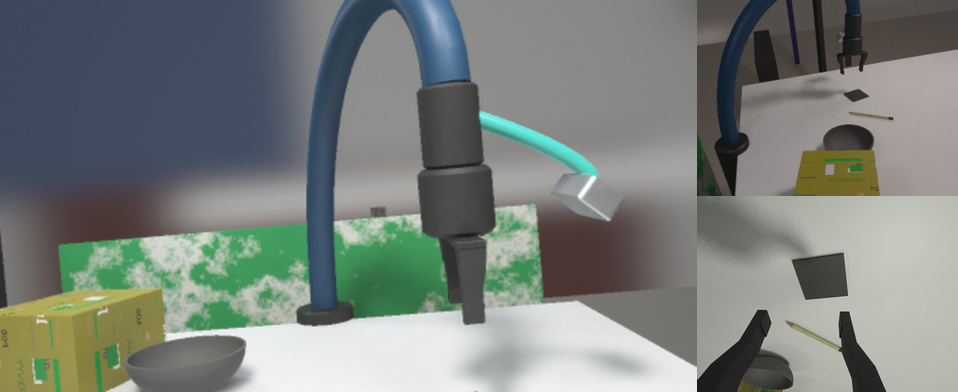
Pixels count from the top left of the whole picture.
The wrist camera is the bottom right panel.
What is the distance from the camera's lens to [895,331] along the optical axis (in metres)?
0.265

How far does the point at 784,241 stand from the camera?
0.170 meters

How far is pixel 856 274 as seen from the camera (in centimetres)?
19.4

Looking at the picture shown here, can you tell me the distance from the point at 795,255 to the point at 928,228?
150 millimetres

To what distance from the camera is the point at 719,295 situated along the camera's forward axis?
0.233m

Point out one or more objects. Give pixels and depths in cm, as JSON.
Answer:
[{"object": "pencil", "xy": [814, 336], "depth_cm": 27.9}, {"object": "tile", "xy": [822, 276], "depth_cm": 19.3}, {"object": "bowl", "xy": [769, 376], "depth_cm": 39.1}]

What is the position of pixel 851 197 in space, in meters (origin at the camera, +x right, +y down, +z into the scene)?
(0.023, -0.093, 0.139)

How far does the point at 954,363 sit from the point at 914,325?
0.620ft

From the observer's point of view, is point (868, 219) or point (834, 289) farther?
point (834, 289)

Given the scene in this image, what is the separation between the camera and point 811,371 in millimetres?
394

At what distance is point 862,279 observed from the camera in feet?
0.650

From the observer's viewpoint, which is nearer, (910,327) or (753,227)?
(753,227)

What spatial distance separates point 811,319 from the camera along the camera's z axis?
0.258 m

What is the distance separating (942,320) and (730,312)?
364 mm

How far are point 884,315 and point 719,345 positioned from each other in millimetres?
365

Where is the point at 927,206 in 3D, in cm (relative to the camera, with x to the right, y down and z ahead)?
(9.8, -8.5, 14.1)

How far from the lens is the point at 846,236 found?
0.534 feet

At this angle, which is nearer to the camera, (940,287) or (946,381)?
(940,287)
